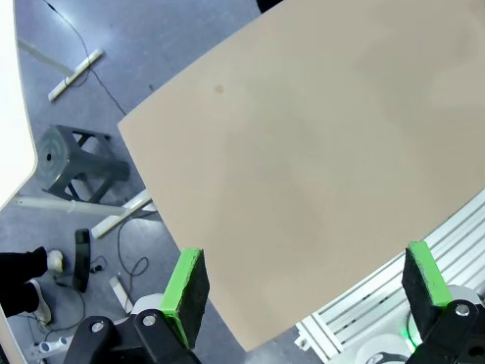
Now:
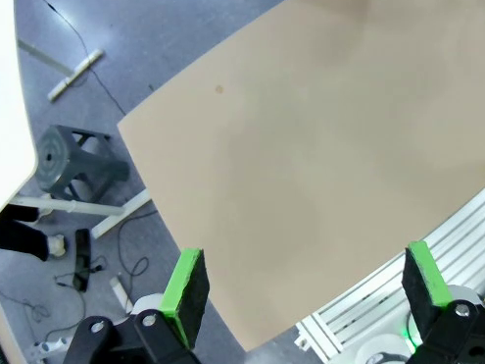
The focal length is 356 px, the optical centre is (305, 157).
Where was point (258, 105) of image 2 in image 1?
[258, 105]
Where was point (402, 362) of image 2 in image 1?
[401, 362]
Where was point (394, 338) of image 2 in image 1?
[394, 338]
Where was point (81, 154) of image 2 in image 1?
[81, 154]
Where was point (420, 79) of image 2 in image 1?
[421, 80]
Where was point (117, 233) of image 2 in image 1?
[116, 233]
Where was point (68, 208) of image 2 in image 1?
[67, 208]
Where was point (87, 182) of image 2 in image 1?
[87, 182]
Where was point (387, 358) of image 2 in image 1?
[387, 358]
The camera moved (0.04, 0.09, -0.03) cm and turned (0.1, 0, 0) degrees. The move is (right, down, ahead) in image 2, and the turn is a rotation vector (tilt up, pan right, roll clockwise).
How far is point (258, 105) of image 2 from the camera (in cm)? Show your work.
Match in image 1: (258, 105)
Lens distortion: small
Without the rotation = (258, 105) rotated by (-0.1, 0, 0) degrees = (258, 106)
Shift in y = 106 - 105 = 1 px, too small to triangulate
Depth ≈ 73.9 cm
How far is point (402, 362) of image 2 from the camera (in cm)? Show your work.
Match in image 1: (401, 362)
Lens distortion: too large to triangulate
Depth ≈ 57.8 cm
